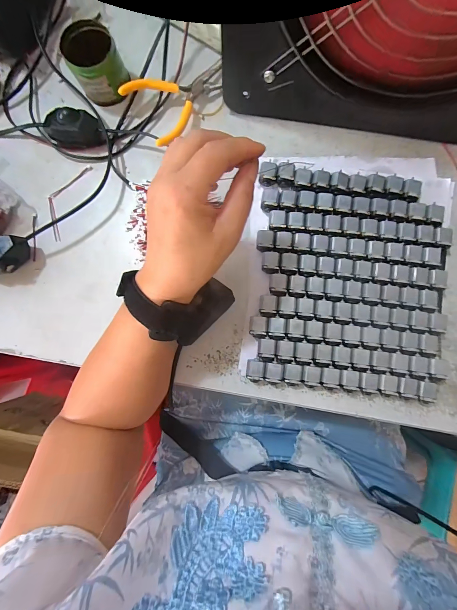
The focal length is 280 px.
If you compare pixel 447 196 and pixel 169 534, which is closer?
pixel 169 534

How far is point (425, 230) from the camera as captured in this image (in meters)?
0.305

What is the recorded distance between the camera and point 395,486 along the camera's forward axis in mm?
384

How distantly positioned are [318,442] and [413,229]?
0.303 m

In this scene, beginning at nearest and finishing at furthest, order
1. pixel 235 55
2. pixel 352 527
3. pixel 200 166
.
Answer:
pixel 200 166 → pixel 352 527 → pixel 235 55

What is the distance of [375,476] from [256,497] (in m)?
0.282

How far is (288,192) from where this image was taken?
31.6cm

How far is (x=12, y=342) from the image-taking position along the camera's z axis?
1.084 feet

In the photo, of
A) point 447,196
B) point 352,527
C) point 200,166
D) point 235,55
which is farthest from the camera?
point 447,196

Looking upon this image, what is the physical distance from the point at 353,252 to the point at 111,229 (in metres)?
0.280

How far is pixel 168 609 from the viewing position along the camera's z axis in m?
0.161

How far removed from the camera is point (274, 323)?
0.303 m

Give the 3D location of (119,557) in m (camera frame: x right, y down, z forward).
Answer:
(-0.060, 0.139, 0.157)

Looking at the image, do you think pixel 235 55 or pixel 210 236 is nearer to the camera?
pixel 210 236

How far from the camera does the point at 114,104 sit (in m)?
0.348

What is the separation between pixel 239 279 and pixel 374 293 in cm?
14.6

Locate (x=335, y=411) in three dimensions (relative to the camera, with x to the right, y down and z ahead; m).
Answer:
(0.116, 0.115, 0.308)

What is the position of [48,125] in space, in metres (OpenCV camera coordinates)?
(-0.203, -0.202, 0.321)

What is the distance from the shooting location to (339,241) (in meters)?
0.309

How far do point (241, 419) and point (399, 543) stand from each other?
244 mm

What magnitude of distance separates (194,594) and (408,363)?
0.876ft

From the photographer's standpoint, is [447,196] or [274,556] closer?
[274,556]

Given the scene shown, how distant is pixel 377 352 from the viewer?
299 mm
